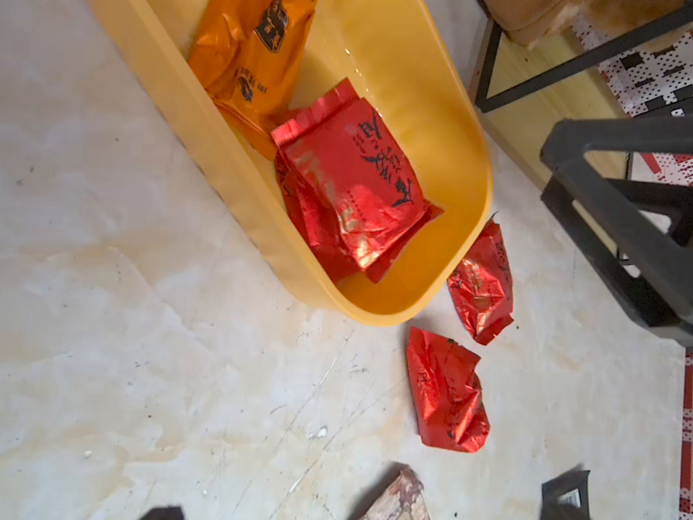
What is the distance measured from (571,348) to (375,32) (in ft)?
1.171

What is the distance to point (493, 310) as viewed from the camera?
349 mm

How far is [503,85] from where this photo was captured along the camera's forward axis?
0.412m

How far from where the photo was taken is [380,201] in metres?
0.241

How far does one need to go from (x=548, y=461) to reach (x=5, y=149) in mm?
464

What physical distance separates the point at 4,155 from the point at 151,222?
0.063 meters

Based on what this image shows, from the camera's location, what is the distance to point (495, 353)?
0.381 m

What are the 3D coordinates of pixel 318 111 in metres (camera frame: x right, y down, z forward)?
(-0.015, -0.076, 0.245)

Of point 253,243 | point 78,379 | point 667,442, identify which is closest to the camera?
point 78,379

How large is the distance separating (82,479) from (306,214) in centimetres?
16.3

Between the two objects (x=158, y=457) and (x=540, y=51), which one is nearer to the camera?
(x=158, y=457)

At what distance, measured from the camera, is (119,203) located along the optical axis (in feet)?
0.723

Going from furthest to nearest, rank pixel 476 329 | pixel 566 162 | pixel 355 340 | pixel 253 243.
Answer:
pixel 476 329 → pixel 355 340 → pixel 253 243 → pixel 566 162

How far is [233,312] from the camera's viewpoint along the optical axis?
0.810ft

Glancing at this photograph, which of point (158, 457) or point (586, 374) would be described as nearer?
point (158, 457)

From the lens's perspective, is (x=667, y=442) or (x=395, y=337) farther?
(x=667, y=442)

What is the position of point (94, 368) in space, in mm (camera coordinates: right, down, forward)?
(-117, 48, 205)

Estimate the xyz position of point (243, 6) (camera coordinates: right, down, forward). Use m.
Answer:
(-0.058, -0.135, 0.257)

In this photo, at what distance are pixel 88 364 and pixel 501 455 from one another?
325 mm

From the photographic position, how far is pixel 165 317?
8.90 inches

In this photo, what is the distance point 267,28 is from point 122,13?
8.6 cm

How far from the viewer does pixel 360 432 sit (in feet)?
0.945

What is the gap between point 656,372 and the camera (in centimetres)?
58.5
